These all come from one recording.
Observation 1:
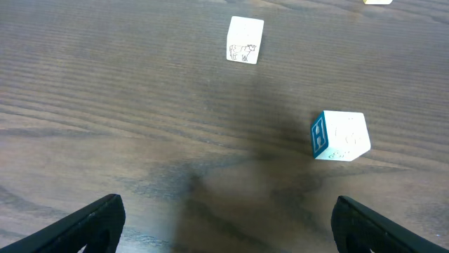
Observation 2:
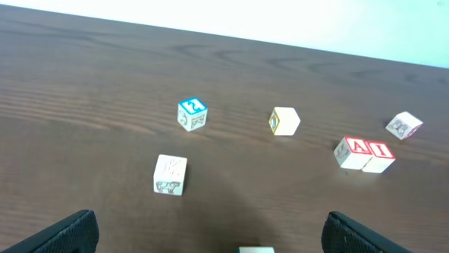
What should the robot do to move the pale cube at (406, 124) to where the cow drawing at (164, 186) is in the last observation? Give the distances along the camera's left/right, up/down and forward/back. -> left by 35.1 centimetres; down by 7.0 centimetres; back by 12.5 centimetres
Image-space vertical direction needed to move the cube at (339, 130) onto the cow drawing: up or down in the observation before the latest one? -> up
